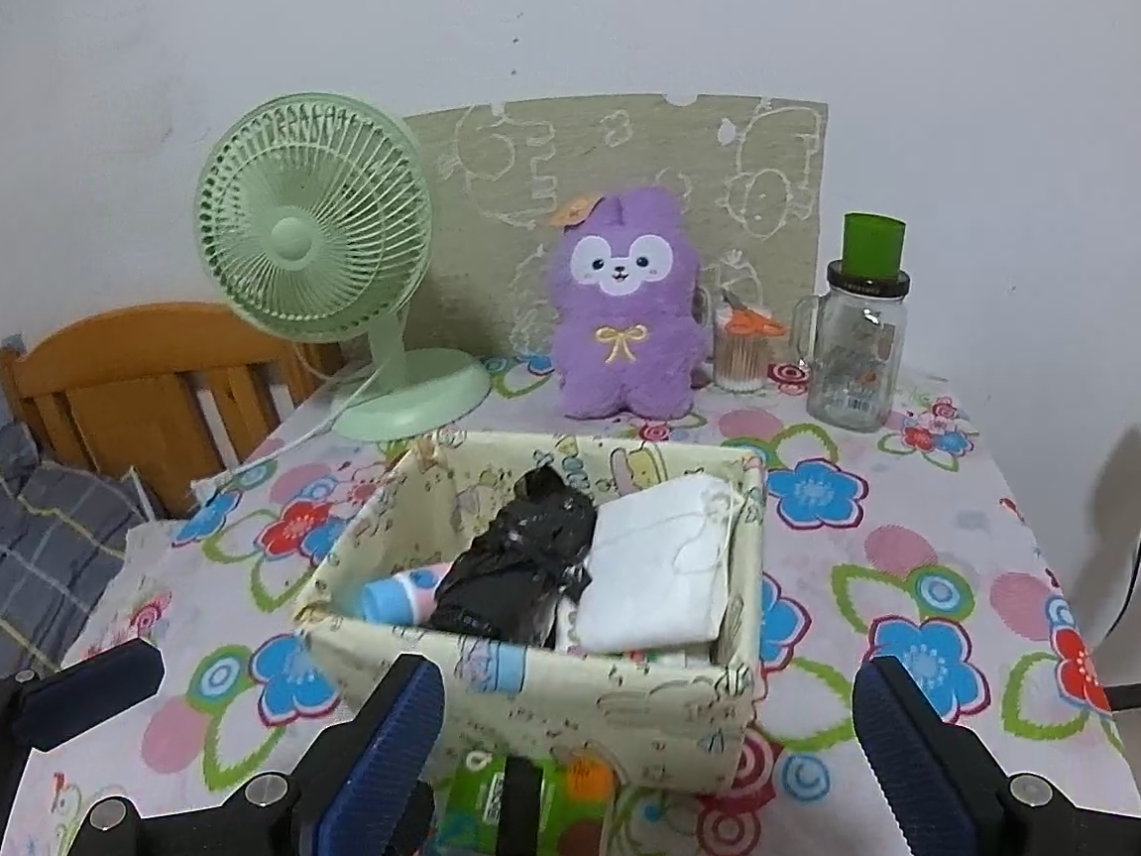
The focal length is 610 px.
- the purple plush at (627, 342) z-depth: 510 mm
- depth at the box at (664, 723): 225 mm
- the purple plush at (627, 342) est. width: 122 mm
